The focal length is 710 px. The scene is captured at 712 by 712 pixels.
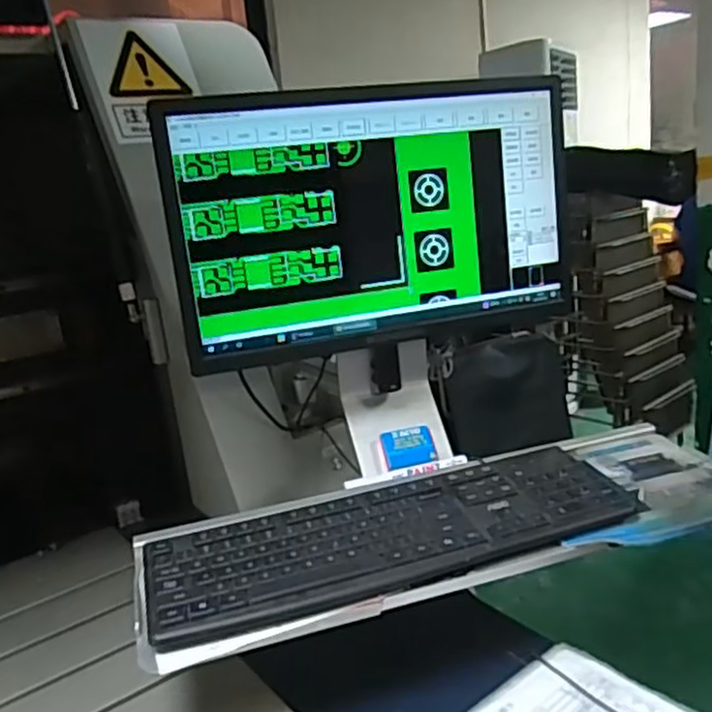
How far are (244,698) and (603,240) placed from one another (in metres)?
2.340

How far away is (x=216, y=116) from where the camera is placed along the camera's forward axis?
67.7 centimetres

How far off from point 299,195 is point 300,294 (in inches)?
3.92

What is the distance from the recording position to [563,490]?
0.680 m

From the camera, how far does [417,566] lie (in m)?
0.601

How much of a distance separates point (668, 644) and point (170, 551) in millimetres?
1555

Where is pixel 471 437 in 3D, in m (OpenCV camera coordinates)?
(0.400, 0.282, 2.433)

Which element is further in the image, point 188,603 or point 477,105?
point 477,105

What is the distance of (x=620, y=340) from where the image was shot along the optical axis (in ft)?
8.578

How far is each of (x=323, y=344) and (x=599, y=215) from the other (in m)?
2.153

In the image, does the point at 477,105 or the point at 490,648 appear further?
the point at 477,105

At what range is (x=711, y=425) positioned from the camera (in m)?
2.478

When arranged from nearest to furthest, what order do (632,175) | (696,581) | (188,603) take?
(188,603)
(696,581)
(632,175)

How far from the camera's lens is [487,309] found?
793 millimetres

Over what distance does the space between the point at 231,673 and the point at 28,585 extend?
0.358m

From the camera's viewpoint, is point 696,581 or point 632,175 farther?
point 632,175

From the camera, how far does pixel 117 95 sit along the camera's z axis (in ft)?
3.319

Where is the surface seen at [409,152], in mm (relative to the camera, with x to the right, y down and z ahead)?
(56, -212, 734)

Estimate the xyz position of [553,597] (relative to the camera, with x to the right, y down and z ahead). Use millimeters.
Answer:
(595, 726, 2105)

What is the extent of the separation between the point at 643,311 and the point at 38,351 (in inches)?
86.70

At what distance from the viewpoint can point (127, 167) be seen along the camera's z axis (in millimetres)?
974

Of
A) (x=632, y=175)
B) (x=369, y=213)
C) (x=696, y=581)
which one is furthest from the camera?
(x=632, y=175)

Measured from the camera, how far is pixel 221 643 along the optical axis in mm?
551
